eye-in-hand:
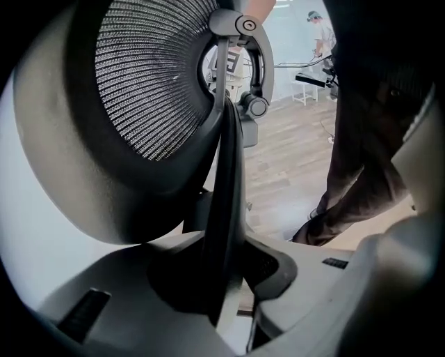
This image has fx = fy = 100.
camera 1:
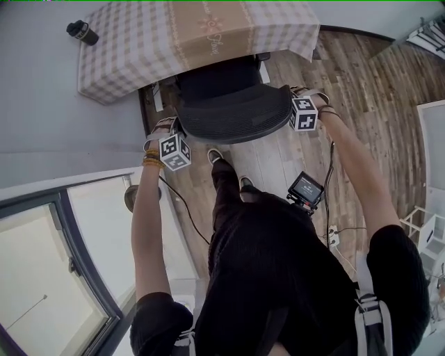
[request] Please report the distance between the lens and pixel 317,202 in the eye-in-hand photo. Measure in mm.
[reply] 785 millimetres
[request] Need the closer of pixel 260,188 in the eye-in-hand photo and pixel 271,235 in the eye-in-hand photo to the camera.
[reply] pixel 271,235 in the eye-in-hand photo
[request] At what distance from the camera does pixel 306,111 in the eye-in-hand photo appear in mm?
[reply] 1393 millimetres
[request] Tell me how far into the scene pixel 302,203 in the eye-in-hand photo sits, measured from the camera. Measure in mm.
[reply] 857 millimetres
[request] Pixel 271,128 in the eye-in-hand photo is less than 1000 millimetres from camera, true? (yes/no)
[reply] no
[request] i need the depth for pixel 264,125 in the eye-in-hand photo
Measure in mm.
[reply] 1680 millimetres
